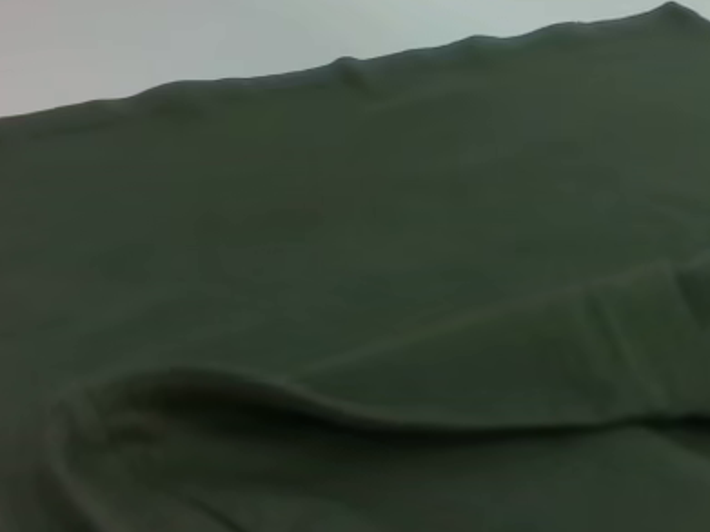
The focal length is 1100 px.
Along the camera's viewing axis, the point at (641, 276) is 38.9 cm out.
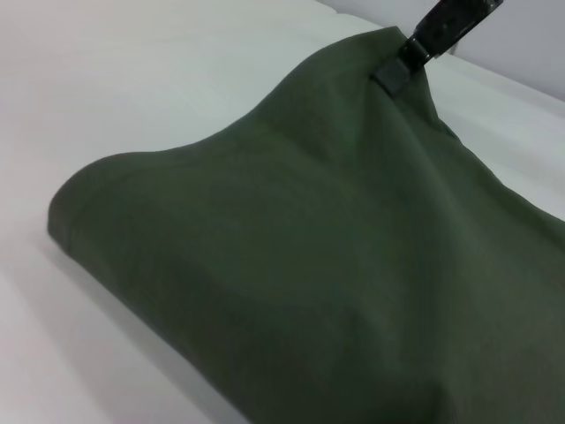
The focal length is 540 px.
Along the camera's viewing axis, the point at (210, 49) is 54.3 cm out.
